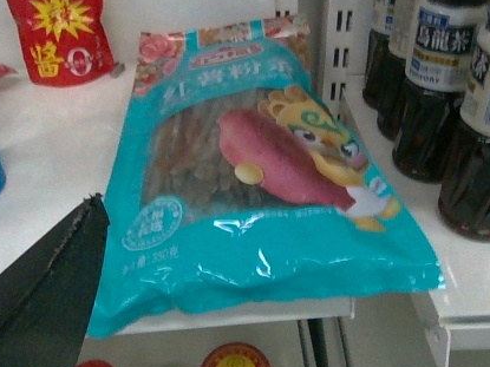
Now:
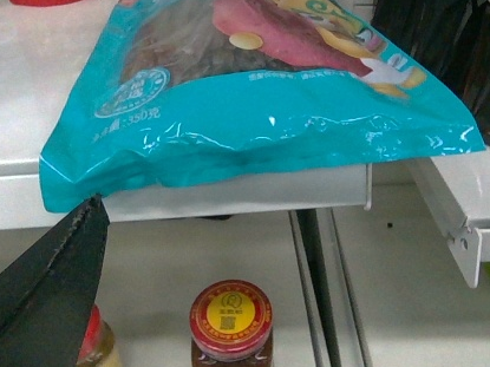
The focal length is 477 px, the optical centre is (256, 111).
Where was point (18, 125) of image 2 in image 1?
hidden
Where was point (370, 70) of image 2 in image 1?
[353, 201]
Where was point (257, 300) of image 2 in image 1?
[259, 364]
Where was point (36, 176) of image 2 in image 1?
hidden
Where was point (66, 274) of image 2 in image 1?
on the gripper
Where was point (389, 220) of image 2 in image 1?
hidden
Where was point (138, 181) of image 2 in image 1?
[161, 309]
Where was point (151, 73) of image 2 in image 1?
[169, 202]
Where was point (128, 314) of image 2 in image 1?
[140, 363]
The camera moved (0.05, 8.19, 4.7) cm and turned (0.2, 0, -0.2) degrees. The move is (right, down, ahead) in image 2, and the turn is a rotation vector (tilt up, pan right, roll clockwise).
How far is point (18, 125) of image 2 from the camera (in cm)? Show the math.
Match in image 1: hidden, so can't triangulate
Depth ≈ 28.3 cm
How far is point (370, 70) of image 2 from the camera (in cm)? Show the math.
Match in image 1: (353, 201)
Lens distortion: small
Corrected for the turn = (353, 201) rotated by (-0.2, 0, 0.2) degrees = (353, 203)
Disparity in y = 203 − 70 = 133 px
Pixels from centre = 203 − 111 = 92 px
Depth = (focal length × move down − pixels from centre × move ahead) ÷ disparity = (477 × 8.19 − 92 × 4.7) ÷ 133 = (3906.63 − 432.4) ÷ 133 = 3474.23 ÷ 133 = 26.1 cm
